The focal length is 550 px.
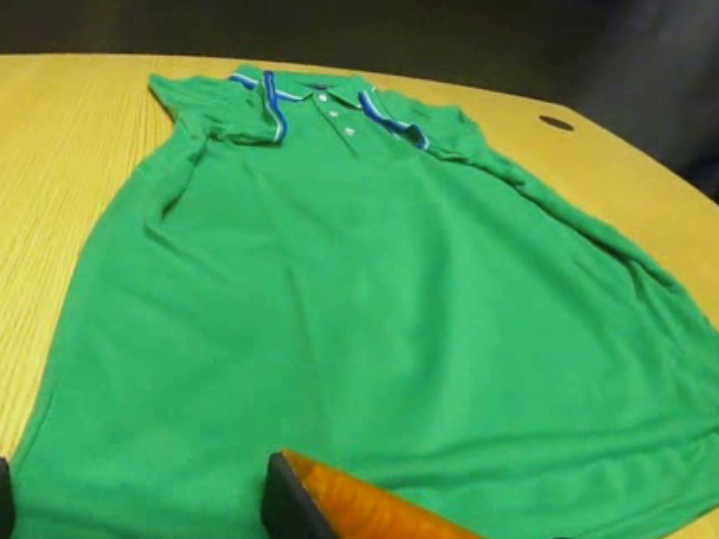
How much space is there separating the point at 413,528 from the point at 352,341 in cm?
12.9

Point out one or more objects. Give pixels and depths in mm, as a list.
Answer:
- green polo shirt (366,344): 239 mm

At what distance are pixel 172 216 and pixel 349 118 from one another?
247 mm

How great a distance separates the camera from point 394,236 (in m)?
0.321

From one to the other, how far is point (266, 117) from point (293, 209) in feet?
0.479

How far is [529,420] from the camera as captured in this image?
223 mm

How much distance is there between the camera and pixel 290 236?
295 millimetres

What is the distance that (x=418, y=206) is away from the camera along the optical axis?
0.358 metres

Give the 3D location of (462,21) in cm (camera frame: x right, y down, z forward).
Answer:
(17.6, -37.7, 67.9)

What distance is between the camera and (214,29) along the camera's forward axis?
0.597 metres

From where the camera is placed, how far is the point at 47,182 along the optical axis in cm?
28.6

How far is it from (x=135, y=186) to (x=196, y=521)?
0.227 metres

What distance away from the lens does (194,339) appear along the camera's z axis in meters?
0.212

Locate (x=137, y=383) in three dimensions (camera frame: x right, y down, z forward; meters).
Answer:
(-0.080, 0.049, 0.183)

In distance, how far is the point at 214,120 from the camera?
393 millimetres

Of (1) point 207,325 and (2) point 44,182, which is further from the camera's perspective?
(2) point 44,182

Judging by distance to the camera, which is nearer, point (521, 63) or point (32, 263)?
point (32, 263)

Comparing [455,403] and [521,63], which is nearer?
[455,403]
